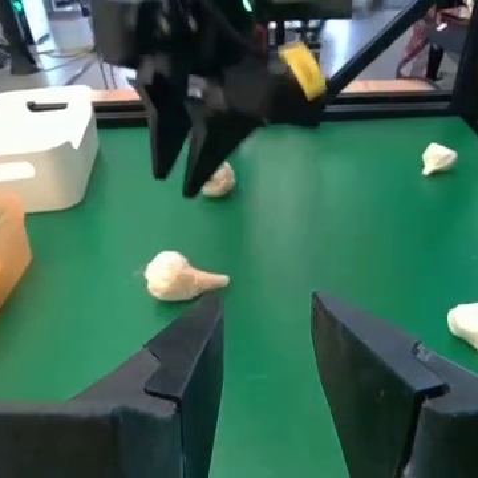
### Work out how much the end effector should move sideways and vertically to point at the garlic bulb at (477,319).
168 mm to the right / 100 mm down

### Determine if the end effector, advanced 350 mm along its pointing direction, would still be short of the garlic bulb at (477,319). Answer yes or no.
No

